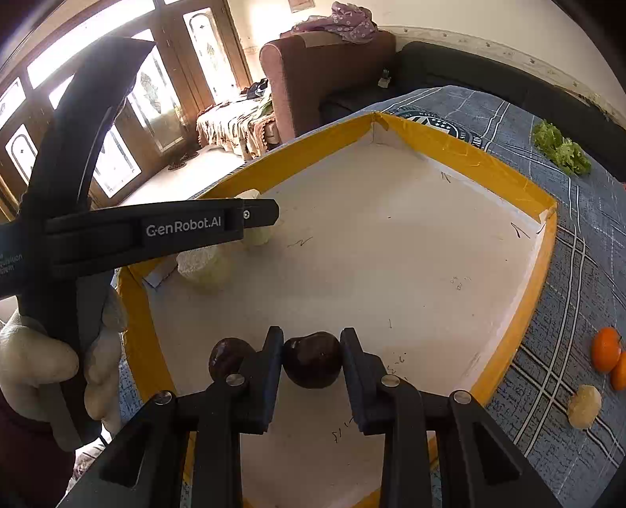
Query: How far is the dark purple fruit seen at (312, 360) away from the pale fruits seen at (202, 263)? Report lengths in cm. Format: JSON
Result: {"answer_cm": 9.8}
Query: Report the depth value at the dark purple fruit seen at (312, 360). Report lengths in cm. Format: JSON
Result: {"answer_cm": 10.0}
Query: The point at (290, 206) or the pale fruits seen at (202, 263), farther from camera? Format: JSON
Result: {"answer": "point at (290, 206)"}
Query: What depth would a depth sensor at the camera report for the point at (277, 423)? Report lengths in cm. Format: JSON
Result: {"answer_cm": 10.9}
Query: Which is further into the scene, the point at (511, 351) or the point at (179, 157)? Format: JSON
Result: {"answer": "point at (179, 157)"}
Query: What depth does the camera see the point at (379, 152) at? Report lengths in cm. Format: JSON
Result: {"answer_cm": 25.1}
